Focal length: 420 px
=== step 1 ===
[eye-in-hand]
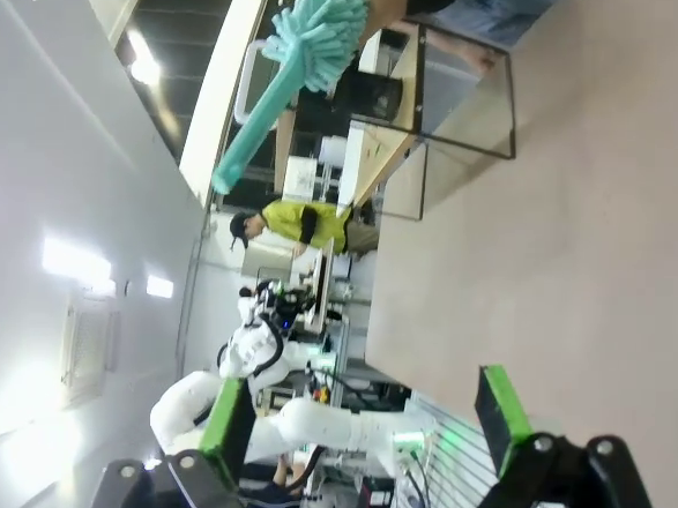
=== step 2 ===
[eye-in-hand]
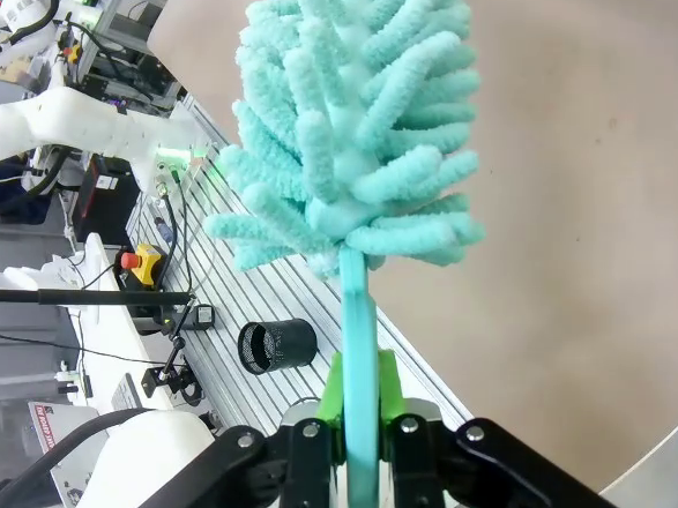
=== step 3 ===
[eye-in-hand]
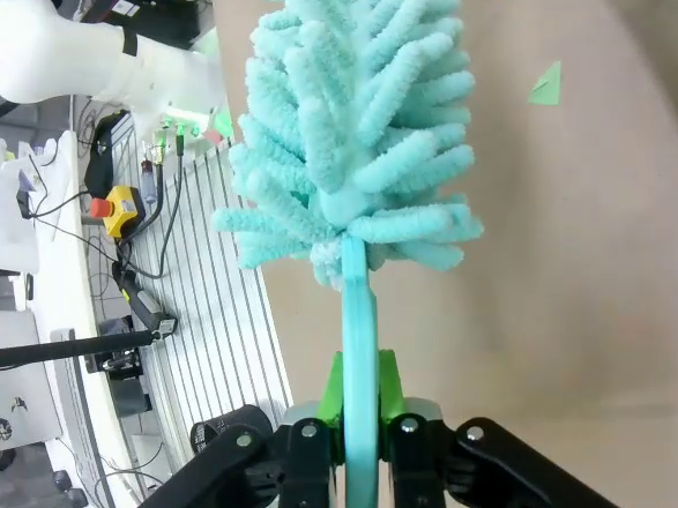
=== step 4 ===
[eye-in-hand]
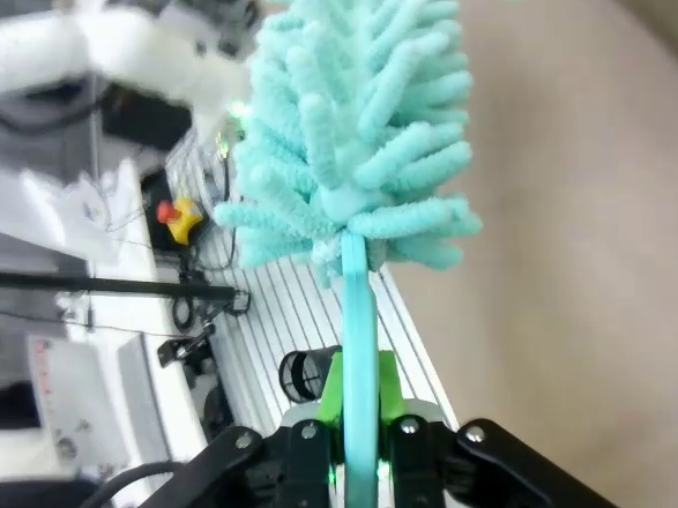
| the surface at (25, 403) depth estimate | 1.15m |
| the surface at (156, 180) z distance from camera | 1.20m |
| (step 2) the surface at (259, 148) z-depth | 0.13m |
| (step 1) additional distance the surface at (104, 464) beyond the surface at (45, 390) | 0.88m |
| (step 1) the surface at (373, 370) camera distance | 2.46m |
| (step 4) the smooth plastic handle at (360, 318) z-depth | 0.12m |
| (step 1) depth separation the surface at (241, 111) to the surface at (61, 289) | 1.75m |
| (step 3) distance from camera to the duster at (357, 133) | 0.12m |
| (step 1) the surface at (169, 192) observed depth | 4.52m |
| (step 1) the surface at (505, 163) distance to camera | 0.58m |
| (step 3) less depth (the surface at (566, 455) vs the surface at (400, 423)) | the surface at (400, 423) |
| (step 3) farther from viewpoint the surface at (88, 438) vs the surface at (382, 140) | the surface at (88, 438) |
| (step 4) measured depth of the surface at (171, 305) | 0.82m |
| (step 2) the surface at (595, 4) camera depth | 0.30m |
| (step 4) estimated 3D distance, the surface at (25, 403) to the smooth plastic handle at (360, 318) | 1.64m |
